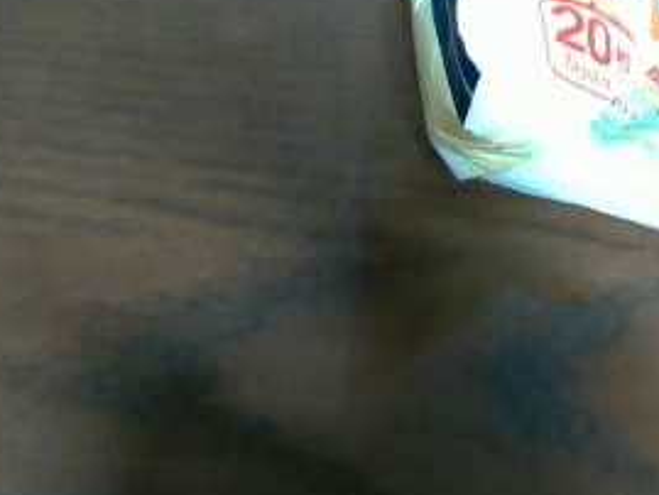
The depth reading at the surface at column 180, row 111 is 21.8 centimetres.
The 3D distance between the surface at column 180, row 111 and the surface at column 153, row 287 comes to 5.1 centimetres.
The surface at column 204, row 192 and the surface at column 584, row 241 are 9.8 centimetres apart.
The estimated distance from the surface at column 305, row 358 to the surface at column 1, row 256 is 8.2 centimetres.
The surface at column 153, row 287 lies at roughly 19.8 centimetres from the camera.
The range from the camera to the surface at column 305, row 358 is 19.1 centimetres.
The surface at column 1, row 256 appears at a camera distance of 20.2 centimetres.
